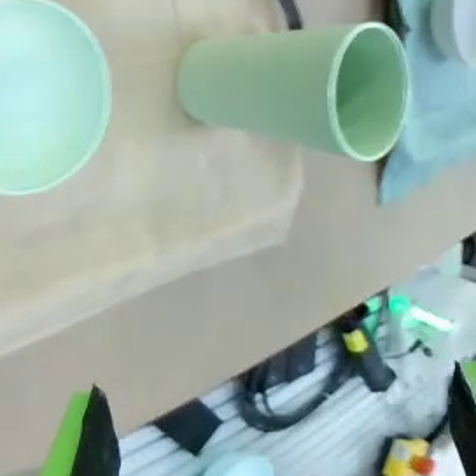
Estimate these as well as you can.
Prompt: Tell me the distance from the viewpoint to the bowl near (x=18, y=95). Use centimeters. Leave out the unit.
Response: 37.9

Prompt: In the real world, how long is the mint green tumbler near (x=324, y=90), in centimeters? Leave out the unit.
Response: 16.9

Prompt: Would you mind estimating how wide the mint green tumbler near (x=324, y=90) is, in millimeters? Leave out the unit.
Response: 69

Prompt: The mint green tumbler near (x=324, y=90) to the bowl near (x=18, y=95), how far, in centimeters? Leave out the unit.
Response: 18.8

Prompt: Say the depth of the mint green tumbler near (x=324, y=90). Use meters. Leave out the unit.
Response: 0.363

